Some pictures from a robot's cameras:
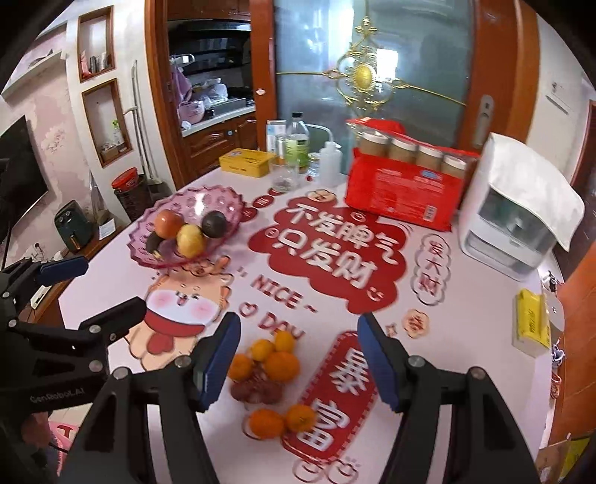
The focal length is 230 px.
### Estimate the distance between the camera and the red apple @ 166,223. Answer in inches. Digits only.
16.1

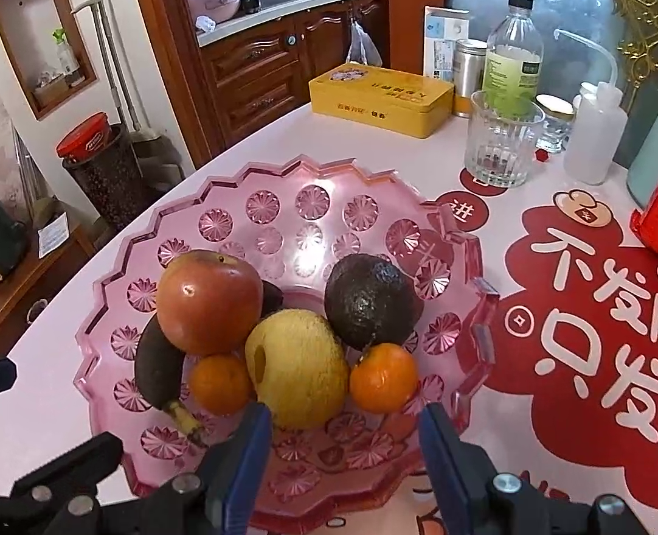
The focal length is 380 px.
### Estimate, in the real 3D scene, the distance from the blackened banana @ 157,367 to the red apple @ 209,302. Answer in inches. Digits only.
2.3

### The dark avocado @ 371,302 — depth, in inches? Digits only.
8.4

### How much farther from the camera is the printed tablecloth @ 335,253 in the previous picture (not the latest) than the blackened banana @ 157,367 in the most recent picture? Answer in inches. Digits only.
9.6

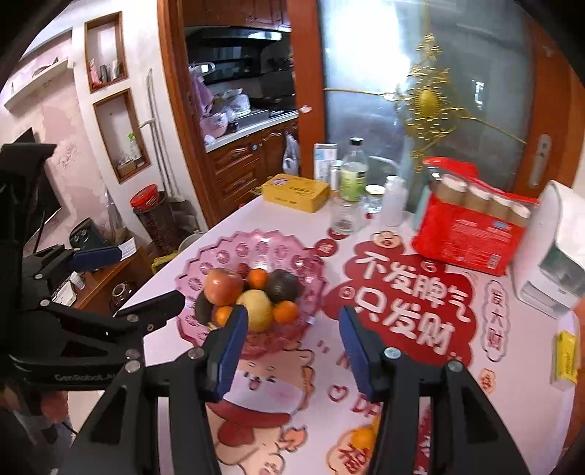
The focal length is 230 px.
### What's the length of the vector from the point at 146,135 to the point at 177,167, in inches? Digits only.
13.6

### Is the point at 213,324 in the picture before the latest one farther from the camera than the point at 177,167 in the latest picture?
No.

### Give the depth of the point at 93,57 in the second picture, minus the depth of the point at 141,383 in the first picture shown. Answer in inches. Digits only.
37.4

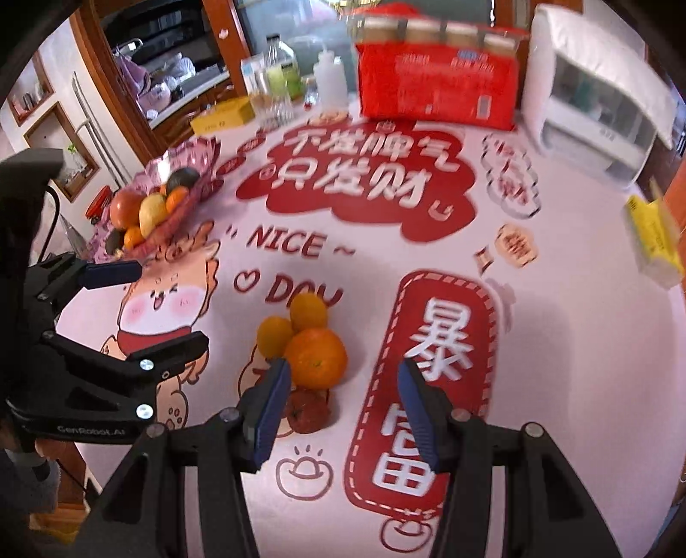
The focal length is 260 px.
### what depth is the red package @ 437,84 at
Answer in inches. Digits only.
11.8

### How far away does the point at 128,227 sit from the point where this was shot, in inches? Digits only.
11.0

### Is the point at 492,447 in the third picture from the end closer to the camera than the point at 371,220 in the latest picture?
Yes.

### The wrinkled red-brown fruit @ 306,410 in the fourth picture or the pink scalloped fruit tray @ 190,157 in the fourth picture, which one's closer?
wrinkled red-brown fruit

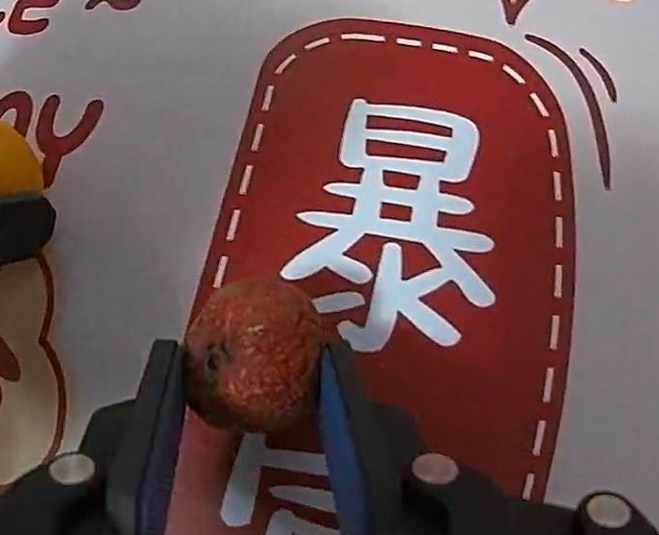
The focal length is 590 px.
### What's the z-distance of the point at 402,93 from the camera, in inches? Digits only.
6.4

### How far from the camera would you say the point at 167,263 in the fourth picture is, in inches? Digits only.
11.5

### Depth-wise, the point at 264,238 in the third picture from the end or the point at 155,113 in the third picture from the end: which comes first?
point at 264,238 in the third picture from the end

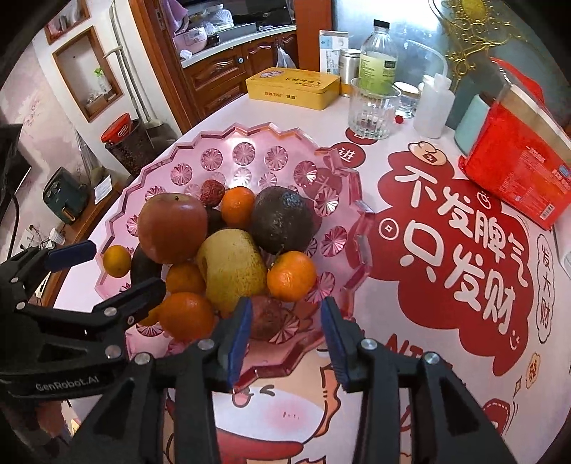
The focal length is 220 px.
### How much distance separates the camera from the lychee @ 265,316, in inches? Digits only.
5.9

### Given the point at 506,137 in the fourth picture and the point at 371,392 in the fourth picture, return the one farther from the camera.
point at 506,137 in the fourth picture

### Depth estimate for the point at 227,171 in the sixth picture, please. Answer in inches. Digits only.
10.0

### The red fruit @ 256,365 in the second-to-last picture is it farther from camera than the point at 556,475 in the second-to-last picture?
No.

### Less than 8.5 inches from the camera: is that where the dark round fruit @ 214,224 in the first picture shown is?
No.

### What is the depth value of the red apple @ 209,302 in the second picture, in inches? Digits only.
8.1

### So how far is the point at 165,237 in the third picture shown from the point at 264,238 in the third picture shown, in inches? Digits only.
45.0

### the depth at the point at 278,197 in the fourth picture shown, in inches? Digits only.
12.4

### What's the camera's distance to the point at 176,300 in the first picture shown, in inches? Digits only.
14.8

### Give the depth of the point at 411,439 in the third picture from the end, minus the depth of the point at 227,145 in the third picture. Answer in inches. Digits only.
-45.0

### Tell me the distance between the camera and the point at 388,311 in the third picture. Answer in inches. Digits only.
15.0

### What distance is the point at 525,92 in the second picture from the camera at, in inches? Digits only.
14.9

